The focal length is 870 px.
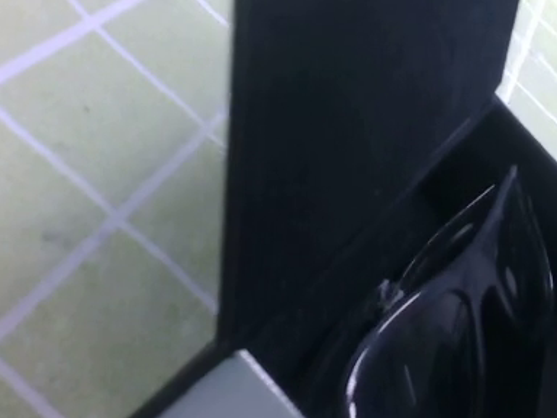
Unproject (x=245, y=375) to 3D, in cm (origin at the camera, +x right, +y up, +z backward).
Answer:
(-0.5, -2.7, -14.4)

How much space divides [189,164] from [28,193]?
4.7cm

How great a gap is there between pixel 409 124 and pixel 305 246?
4.4 centimetres

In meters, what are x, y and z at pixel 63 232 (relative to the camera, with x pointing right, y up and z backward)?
(-0.044, -0.005, -0.179)

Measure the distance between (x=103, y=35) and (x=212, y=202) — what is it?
5.2 cm

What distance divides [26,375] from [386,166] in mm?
79

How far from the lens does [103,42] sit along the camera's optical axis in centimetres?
22.1

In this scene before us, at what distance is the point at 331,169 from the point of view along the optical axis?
0.148m

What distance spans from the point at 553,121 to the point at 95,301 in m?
0.273

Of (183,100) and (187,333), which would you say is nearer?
(187,333)

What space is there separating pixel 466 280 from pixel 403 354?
0.028 metres

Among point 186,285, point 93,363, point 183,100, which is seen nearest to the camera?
point 93,363

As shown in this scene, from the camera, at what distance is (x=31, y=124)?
0.190 metres

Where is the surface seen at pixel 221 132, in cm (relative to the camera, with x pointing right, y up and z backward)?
(-1.5, 2.0, -23.1)

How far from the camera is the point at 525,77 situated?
1.305 feet

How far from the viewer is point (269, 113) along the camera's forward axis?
0.382ft

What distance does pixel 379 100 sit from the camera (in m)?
0.156

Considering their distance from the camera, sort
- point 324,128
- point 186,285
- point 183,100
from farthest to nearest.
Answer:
1. point 183,100
2. point 186,285
3. point 324,128

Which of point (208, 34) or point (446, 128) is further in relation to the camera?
point (208, 34)

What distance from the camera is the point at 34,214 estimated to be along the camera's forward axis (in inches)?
6.97

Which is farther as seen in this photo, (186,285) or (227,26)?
(227,26)

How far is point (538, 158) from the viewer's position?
260 millimetres

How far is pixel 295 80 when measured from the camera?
0.120 meters
